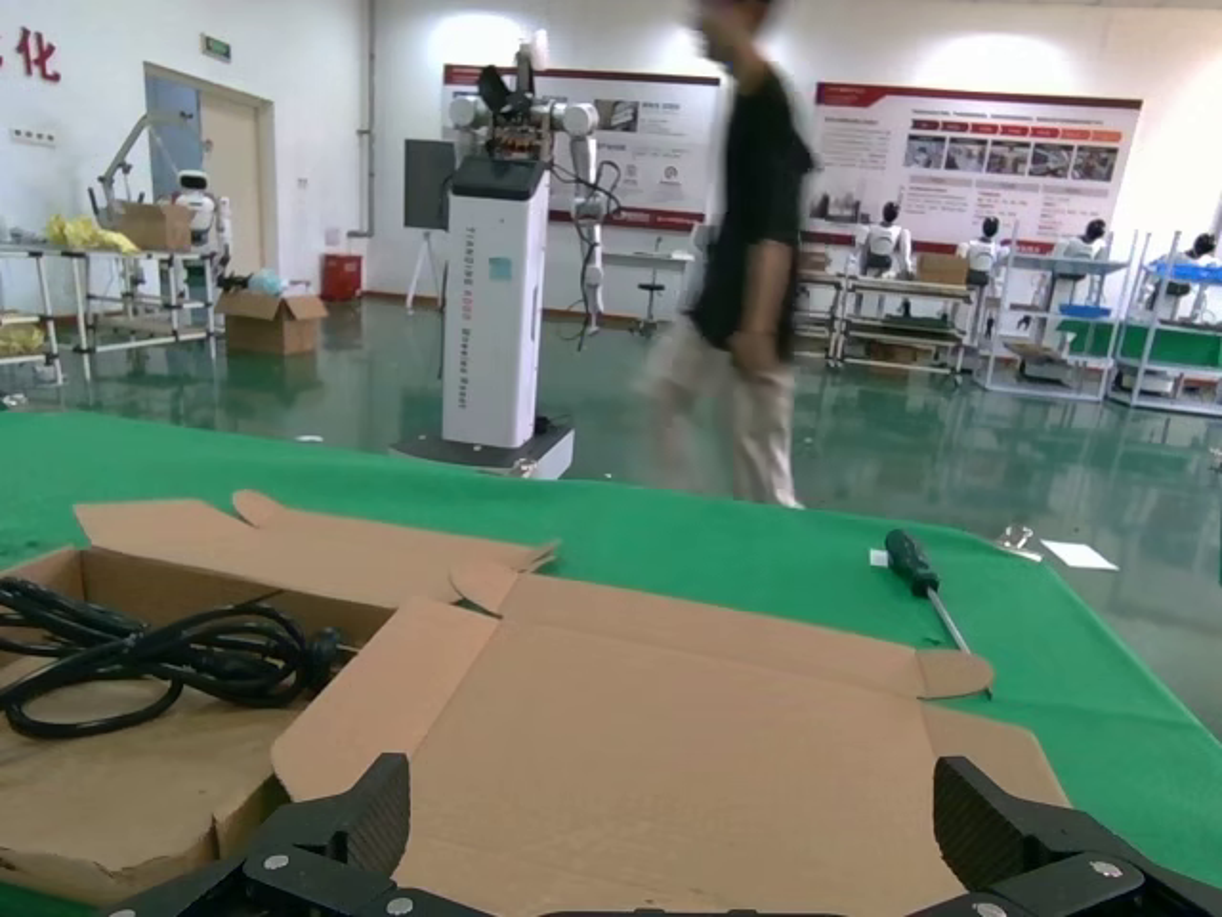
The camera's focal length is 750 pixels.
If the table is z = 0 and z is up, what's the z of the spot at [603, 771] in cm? Its height is 5.0 cm.
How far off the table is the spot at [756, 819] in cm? It's 4.9 cm up.
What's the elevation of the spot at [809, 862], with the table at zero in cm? It's 4.8 cm up.
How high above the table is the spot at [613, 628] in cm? Its height is 5.7 cm.
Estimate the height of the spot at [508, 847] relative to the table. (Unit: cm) It's 4.8 cm up.
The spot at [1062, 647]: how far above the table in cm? It's 0.0 cm up.
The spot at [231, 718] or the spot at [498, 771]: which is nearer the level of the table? The spot at [231, 718] is lower.
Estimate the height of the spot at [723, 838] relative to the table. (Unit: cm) It's 4.8 cm up.
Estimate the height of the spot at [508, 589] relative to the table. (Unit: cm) Its height is 5.9 cm.
